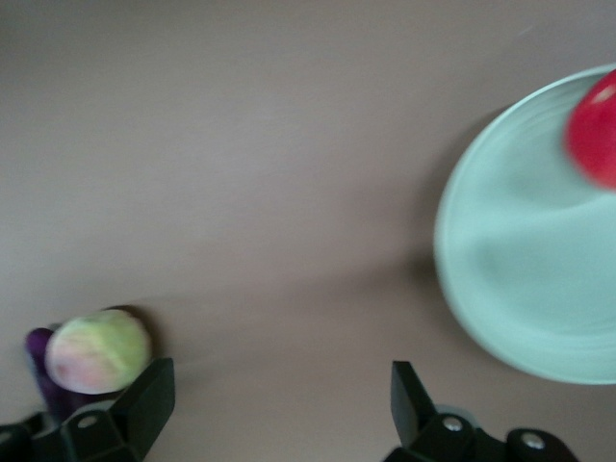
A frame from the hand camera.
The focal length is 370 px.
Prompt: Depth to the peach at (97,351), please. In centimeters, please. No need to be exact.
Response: Approximately 31 centimeters

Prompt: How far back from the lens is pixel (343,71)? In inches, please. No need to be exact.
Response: Approximately 12 inches

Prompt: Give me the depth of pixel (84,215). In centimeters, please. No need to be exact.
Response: Approximately 36 centimeters

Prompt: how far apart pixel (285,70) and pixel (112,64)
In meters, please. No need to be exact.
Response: Approximately 0.16 meters

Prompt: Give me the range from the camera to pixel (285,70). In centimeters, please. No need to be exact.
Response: Approximately 30 centimeters

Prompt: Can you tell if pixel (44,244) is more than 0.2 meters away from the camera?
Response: Yes

